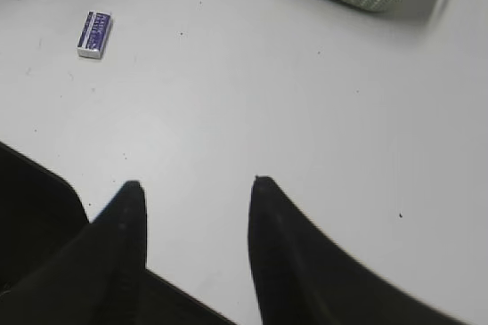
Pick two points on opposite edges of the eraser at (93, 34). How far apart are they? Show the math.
Actual size ≈ 2.2 cm
Edge pixels: (82, 31), (106, 39)
Size in pixels = √((106 − 82)² + (39 − 31)²) = 25 px
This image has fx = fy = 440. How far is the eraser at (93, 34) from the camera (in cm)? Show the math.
Depth = focal length × actual size ÷ size in pixels = 440 × 2.2 ÷ 25 = 38.7 cm
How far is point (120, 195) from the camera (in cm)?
10.6
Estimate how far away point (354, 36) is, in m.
0.43
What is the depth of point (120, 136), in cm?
35.0
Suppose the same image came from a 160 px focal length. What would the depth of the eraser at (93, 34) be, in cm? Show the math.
Depth = focal length × actual size ÷ size in pixels = 160 × 2.2 ÷ 25 = 14.1 cm
